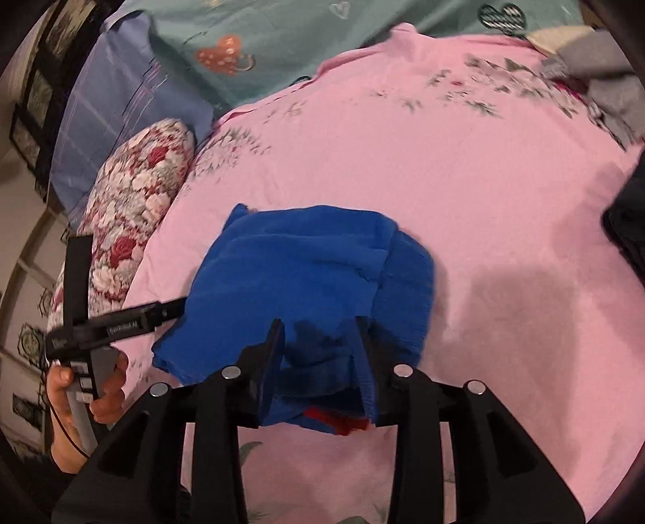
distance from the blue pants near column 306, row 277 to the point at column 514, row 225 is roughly 17 centimeters
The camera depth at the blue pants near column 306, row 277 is 15 centimeters.
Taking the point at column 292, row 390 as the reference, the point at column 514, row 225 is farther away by 4 centimeters.
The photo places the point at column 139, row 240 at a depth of 47 centimeters.
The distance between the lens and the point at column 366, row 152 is 29 centimeters.
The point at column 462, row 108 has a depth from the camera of 25 centimeters.
